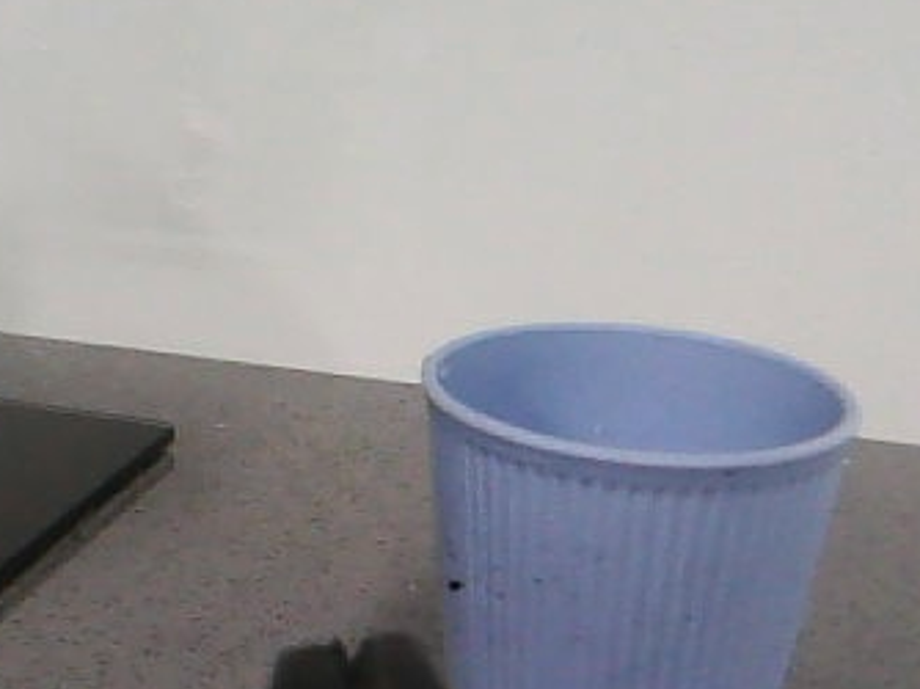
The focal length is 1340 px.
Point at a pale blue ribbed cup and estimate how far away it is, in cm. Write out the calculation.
Location: (634, 472)
Endpoints: (444, 566), (789, 660)
Span in the image = sqrt((789 - 444)**2 + (660 - 566)**2) = 358 px
True span ~ 6.7 cm
Distance = focal length * true span / span in the image = 1340 * 6.7 / 358 = 25.1 cm
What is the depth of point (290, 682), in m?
0.101
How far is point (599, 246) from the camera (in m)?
0.564
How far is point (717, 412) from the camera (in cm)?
29.5
